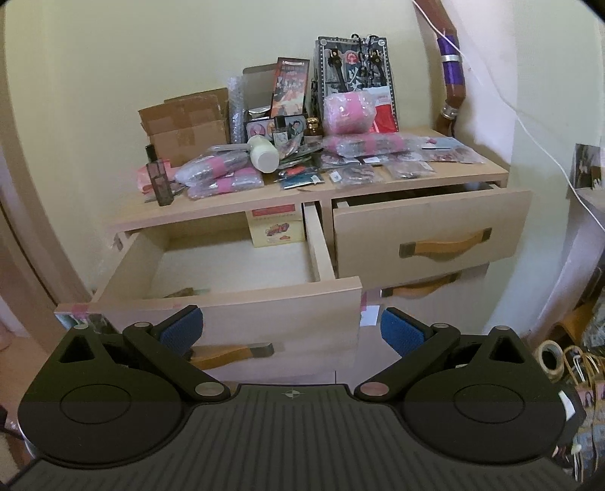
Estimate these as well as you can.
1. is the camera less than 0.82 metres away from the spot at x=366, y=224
Yep
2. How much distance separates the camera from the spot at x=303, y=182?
The spot at x=303, y=182 sits about 0.46 metres away.
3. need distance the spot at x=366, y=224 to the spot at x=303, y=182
Around 0.13 metres.
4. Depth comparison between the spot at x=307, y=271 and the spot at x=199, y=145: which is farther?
The spot at x=199, y=145 is farther.
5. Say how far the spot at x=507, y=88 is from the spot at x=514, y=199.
Around 0.27 metres.
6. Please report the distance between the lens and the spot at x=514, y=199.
0.38 metres, roughly.
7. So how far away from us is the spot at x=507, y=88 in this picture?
0.41 metres.
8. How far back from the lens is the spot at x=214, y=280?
Maybe 0.48 metres.
